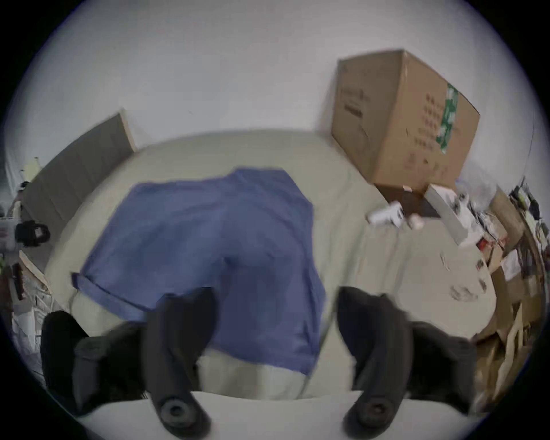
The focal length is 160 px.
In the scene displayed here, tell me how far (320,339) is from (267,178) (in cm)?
45.5

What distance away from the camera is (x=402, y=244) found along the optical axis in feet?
1.098

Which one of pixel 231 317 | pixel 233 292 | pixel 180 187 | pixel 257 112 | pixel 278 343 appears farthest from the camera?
pixel 257 112

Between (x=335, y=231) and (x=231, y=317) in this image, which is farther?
(x=335, y=231)

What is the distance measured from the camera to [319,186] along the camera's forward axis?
0.494 m

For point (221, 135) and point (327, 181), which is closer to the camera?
point (327, 181)

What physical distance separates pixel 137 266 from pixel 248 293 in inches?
10.87

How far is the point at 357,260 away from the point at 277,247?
0.569 feet

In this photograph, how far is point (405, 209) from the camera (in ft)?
1.431

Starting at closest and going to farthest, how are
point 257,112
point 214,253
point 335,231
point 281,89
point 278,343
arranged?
point 278,343
point 214,253
point 335,231
point 281,89
point 257,112

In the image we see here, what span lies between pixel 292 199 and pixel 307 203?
0.042 metres

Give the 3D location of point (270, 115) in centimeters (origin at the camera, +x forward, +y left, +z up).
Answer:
(87.7, 2.7, 65.5)

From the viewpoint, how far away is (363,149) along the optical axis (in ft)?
1.834

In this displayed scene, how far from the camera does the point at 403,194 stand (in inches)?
19.70

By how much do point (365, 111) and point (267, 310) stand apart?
741mm

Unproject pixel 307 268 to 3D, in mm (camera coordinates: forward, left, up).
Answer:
(299, -63, -93)

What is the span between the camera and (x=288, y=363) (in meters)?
0.184

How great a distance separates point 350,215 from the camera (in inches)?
15.99

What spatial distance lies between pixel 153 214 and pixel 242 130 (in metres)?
0.804

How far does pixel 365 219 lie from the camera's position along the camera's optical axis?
395mm

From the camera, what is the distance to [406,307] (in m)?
0.225

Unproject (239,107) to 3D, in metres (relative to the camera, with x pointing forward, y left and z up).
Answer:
(0.836, 0.218, 0.695)

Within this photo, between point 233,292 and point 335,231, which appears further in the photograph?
point 335,231
